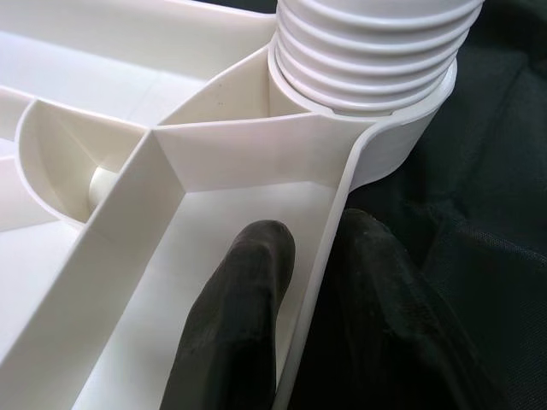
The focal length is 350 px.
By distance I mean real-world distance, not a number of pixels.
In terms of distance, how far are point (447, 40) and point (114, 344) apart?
129mm

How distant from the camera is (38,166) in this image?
0.127 meters

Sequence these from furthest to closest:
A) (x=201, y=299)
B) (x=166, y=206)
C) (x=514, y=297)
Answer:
(x=166, y=206) > (x=514, y=297) > (x=201, y=299)

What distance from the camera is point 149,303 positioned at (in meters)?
0.121

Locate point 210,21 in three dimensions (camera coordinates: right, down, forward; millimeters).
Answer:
(-28, -77, 146)

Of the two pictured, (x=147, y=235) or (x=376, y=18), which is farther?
(x=147, y=235)

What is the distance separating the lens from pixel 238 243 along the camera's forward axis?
0.077 m

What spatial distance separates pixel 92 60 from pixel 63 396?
0.165m

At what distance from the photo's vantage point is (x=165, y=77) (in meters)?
0.177

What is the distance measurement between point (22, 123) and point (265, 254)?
0.361 ft

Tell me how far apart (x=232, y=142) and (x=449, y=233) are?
0.078 meters

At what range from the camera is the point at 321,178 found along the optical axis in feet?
0.434

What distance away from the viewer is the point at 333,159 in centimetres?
11.6

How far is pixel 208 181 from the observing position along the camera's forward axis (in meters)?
0.136

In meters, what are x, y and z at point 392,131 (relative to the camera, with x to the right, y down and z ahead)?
(0.033, -0.021, 0.098)

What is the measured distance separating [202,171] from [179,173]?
0.010m

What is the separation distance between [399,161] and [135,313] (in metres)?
0.106

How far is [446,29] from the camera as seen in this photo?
7.6cm

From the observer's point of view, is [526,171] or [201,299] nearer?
[201,299]

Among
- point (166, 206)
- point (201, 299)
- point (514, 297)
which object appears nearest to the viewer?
point (201, 299)

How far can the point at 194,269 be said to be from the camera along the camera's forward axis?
0.125 metres

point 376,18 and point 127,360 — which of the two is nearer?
point 376,18

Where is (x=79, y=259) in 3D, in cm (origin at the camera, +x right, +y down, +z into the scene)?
(-5.6, 1.6, 10.0)
